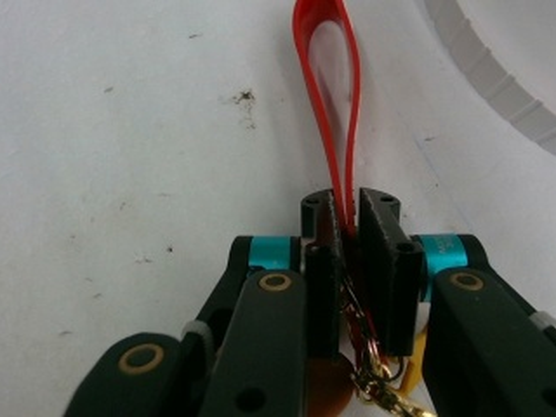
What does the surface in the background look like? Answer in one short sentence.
It is a pale, whitish surface with scattered dark specks and smudges.
Depth estimate for the red strap seen at x=327, y=105, please. Report lengths in meters.
About 0.116 m
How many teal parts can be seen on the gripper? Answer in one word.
Two
dist point x=174, y=82 to the red strap seen at x=327, y=105? Report lengths in meters.
About 0.049 m
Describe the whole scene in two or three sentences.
A black gripper with teal parts is holding a red looped strap between its jaws, with gold-coloured metal links hanging near the bottom. Rounded brown and yellow items are partly visible by the links. Behind them is a pale, speckled surface, with part of a white, round-edged object with ridges at the top right.
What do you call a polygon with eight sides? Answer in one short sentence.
A polygon with eight sides is called an octagon.
